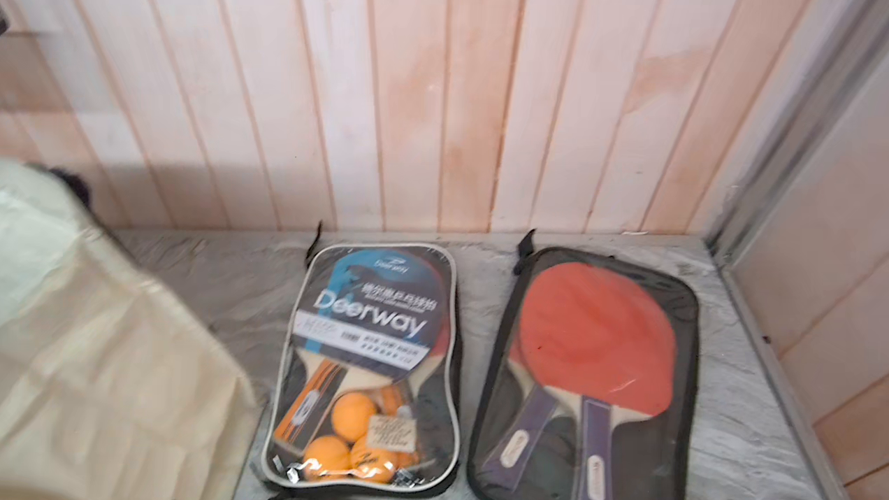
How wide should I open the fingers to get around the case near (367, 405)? 169 millimeters
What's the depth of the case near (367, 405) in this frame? 420 millimeters
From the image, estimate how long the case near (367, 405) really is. 249 millimeters
